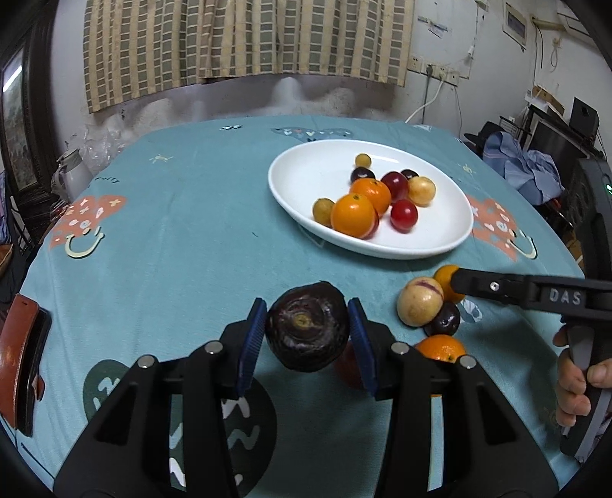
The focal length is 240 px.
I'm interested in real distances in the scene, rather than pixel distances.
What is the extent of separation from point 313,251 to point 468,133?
4.643 feet

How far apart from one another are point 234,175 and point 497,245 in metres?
0.373

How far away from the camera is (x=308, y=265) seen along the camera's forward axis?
0.207 meters

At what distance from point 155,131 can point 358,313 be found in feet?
2.157

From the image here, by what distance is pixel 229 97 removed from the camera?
0.842 m

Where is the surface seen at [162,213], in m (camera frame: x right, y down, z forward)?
(-0.173, -0.037, 0.245)

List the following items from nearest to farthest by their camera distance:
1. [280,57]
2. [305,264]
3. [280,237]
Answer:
[305,264], [280,237], [280,57]

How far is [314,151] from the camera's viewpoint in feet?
1.088

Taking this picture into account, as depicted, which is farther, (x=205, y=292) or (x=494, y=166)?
(x=494, y=166)

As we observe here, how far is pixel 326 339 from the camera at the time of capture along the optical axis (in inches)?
4.03

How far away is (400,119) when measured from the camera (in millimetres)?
993

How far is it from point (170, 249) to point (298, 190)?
163 mm

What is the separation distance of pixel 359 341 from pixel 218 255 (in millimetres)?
158

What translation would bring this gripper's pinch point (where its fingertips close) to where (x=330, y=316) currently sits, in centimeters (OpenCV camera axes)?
(1.2, 0.0, -2.3)

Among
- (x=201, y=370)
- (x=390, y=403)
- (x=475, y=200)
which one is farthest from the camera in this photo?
(x=475, y=200)

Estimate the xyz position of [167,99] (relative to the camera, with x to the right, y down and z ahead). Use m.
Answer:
(-0.623, -0.649, 0.773)

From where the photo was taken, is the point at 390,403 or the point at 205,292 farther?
the point at 205,292

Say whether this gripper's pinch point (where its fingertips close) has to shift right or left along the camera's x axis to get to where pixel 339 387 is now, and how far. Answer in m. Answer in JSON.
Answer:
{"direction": "right", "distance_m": 0.022}

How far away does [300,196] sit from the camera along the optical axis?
0.891ft

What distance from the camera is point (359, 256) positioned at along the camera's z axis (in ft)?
0.709

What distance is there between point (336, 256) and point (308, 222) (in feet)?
0.143

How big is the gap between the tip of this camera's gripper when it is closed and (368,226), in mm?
89

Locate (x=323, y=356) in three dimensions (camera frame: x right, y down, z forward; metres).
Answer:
(0.008, 0.053, 0.101)

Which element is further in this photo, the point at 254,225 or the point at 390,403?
the point at 254,225

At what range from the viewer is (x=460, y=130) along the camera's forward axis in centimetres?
102.0

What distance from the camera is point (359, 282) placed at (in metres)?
0.195

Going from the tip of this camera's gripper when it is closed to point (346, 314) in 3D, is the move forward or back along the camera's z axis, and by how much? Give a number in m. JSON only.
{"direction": "back", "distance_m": 0.018}
